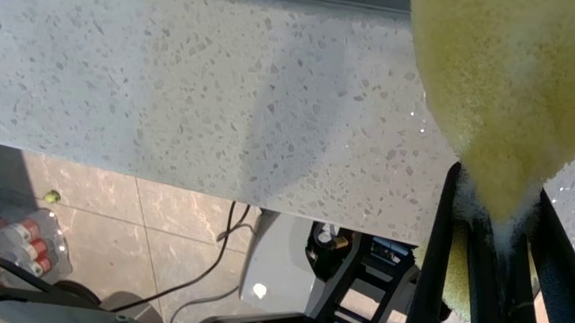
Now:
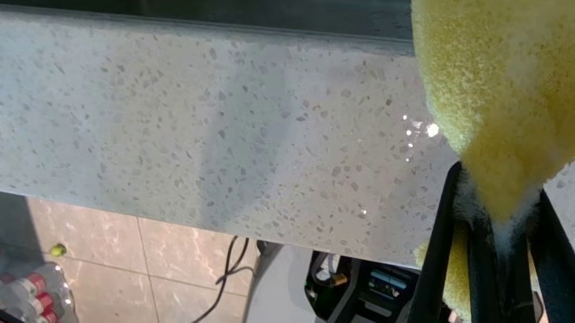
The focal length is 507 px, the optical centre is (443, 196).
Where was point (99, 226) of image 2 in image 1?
[94, 175]
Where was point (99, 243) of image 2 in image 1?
[94, 192]
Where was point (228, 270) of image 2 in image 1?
[230, 228]
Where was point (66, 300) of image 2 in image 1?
[60, 247]
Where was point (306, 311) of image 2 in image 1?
[306, 272]
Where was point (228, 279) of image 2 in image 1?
[229, 236]
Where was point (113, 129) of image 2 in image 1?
[154, 95]
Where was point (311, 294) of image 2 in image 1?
[312, 255]
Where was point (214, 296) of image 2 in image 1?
[213, 252]
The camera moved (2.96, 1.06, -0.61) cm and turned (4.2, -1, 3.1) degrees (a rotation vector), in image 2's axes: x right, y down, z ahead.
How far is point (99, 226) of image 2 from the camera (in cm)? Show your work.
Match in image 1: (94, 175)
Lens distortion: small
With the camera's turn undone = (94, 175) rotated by (-4.2, 1, -3.1) degrees = (107, 231)
Disparity in x = 107 - 99 = 8 px, too small to triangulate
Depth by eye ~ 148.0 cm
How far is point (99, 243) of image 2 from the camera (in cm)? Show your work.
Match in image 1: (94, 192)
Lens distortion: small
With the camera's turn undone = (94, 192) rotated by (-4.2, 1, -3.1) degrees = (107, 248)
Disparity in x = 107 - 99 = 8 px, too small to triangulate
Depth by eye ~ 150.6 cm
